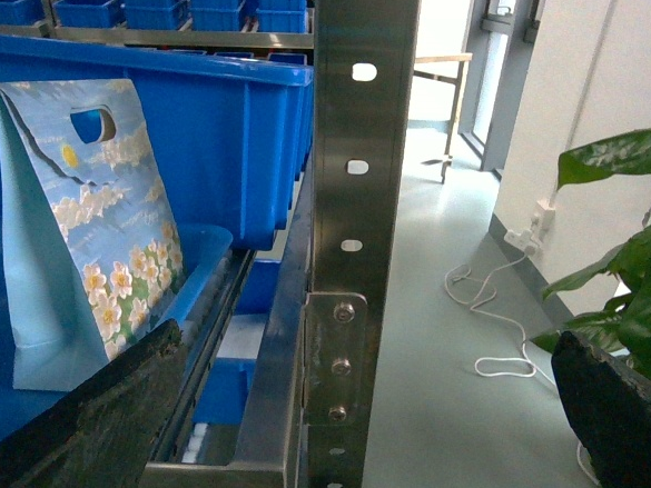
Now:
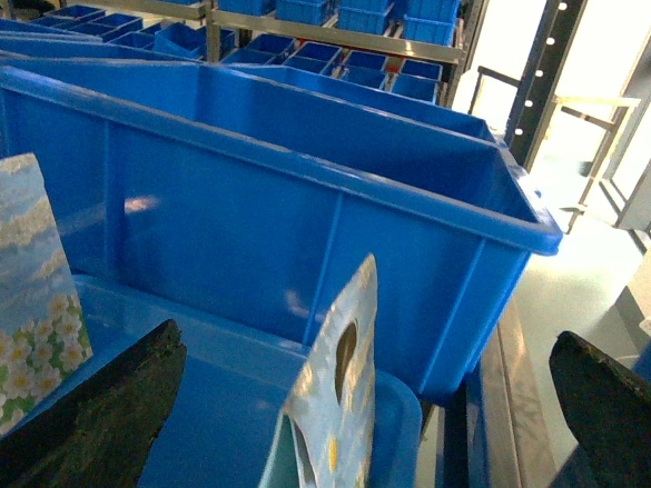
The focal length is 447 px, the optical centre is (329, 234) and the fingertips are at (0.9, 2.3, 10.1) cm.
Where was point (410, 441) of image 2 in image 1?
[218, 251]
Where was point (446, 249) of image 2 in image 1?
[224, 104]
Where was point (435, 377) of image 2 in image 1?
[252, 221]
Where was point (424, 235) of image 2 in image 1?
[204, 94]
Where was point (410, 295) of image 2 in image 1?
[209, 149]
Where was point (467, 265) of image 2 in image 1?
[243, 109]
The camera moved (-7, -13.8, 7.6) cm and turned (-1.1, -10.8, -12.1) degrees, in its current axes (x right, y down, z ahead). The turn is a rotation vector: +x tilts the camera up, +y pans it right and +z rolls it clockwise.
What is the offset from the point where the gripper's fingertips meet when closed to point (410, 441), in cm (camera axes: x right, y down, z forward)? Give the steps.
Match in image 1: (218, 251)
Lens distortion: small
Without the rotation = (218, 251) rotated by (1.1, 10.8, 12.1) degrees = (304, 228)
Parallax in y = 228 - 441 = -213 px
Pixels from centre = 228 - 234 = -6 px
Depth = (focal length * move down - pixels from centre * move ahead) / parallax = (447 * (-13.8) - (-6) * 7.6) / (-213) = (-6168.6 - (-45.6)) / (-213) = -6123 / (-213) = 28.7 cm
Right of the camera ~ 5.2 cm
Down from the camera ~ 13.5 cm
Offset = (right, down, depth) - fingertips = (5.2, 13.5, 28.7) - (0.9, 2.3, 10.1) = (4.3, 11.2, 18.6) cm
Between the fingers? no
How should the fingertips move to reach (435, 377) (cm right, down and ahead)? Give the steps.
Match in image 1: (252, 221)
Lens distortion: small
Without the rotation = (252, 221) rotated by (1.1, 10.8, 12.1) degrees = (342, 206)
Parallax in y = 206 - 377 = -171 px
Pixels from centre = 206 - 234 = -28 px
Depth = (focal length * move down - pixels from centre * move ahead) / parallax = (447 * (-13.8) - (-28) * 7.6) / (-171) = (-6168.6 - (-212.8)) / (-171) = -5955.8 / (-171) = 34.8 cm
Right of the camera ~ 8.4 cm
Down from the camera ~ 11.3 cm
Offset = (right, down, depth) - fingertips = (8.4, 11.3, 34.8) - (0.9, 2.3, 10.1) = (7.5, 9.0, 24.7) cm
Between the fingers? no
